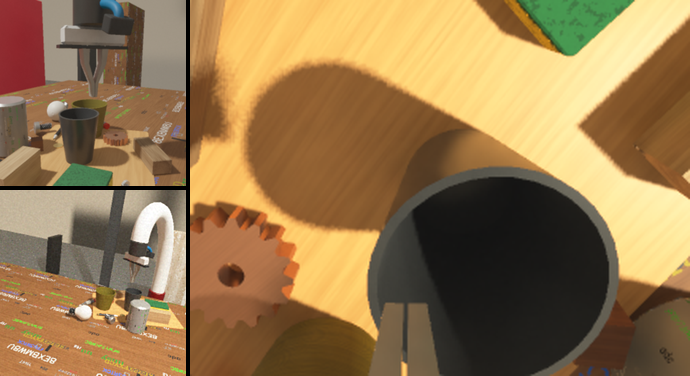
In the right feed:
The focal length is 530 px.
The cup near (x=493, y=261) is how far from the camera in cm? Answer: Looks like 22.7 cm.
What's the camera depth reading for point (x=662, y=340) in cm? Answer: About 25.3 cm.
Any idea how far the cube near (x=610, y=343) is from the cup near (x=493, y=261) in cm? Answer: Estimated: 7.5 cm.
Which of these two is further from the camera: the cube near (x=610, y=343), point (x=586, y=266)? Answer: Looks like the cube near (x=610, y=343).
how far is it the gear near (x=227, y=282) to point (x=641, y=139)
Report lengths in cm. Answer: About 20.1 cm apart.
